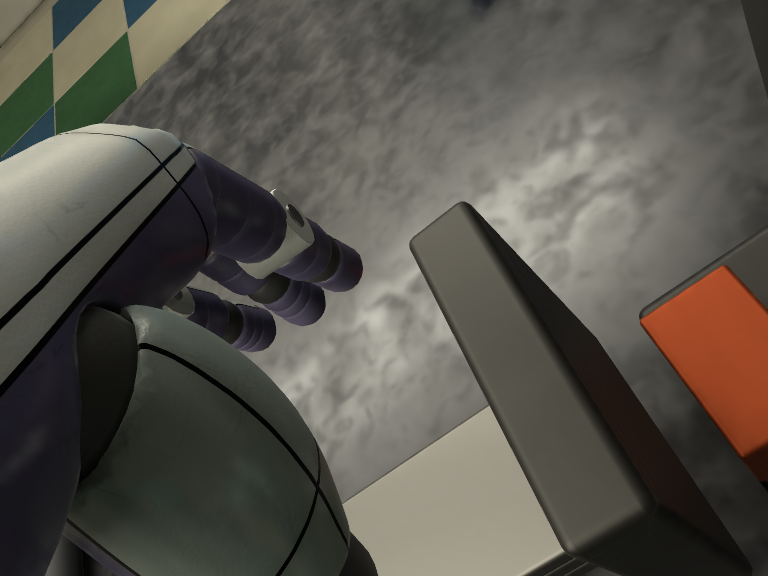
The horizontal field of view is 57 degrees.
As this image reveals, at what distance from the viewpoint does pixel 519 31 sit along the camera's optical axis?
77.6 cm

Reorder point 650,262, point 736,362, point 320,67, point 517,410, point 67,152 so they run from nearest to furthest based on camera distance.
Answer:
point 67,152
point 517,410
point 736,362
point 650,262
point 320,67

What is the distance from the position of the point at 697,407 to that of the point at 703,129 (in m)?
0.241

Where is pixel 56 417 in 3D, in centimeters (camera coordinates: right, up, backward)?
(-3.1, -1.2, -6.8)

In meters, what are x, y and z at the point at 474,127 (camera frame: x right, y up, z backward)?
(0.096, 0.170, -0.753)

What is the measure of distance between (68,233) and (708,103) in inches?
24.69

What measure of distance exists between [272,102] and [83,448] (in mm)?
974

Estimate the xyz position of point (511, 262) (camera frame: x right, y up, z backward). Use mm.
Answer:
(63, 13, -352)

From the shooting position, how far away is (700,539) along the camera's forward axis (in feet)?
0.999

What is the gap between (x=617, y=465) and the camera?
26.4 centimetres

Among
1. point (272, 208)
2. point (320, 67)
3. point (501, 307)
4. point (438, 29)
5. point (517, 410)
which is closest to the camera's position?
point (272, 208)

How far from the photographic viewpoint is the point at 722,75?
2.000 ft

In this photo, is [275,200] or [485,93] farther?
[485,93]

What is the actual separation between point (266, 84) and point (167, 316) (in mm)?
1000

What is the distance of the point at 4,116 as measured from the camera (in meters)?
4.314

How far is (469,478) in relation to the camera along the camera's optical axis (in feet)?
1.678

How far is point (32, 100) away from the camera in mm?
4151

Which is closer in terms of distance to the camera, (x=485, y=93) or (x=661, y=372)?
(x=661, y=372)

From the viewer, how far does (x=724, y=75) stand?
608 mm

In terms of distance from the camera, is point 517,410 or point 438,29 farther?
point 438,29

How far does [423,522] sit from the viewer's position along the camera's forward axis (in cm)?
51.7

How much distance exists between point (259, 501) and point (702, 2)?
70.8 cm

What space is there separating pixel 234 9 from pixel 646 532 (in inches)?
44.69
